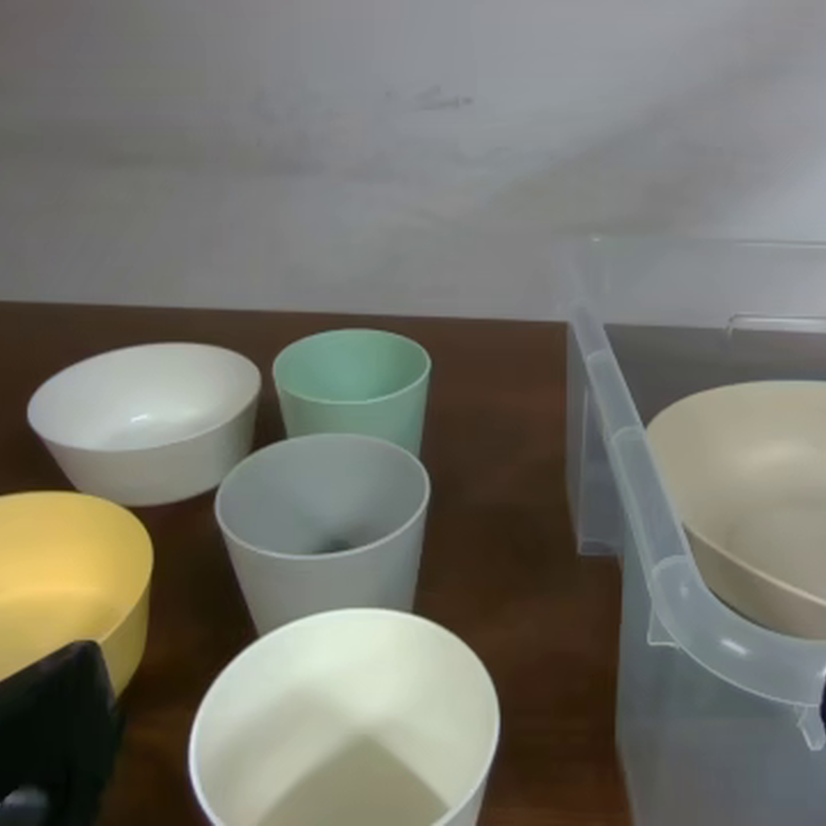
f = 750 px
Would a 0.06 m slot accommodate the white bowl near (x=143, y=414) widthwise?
no

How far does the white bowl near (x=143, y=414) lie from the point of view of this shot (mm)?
around 452 mm

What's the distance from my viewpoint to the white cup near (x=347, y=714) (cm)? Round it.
around 23 cm

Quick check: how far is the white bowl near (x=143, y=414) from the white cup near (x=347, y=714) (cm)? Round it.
around 29 cm

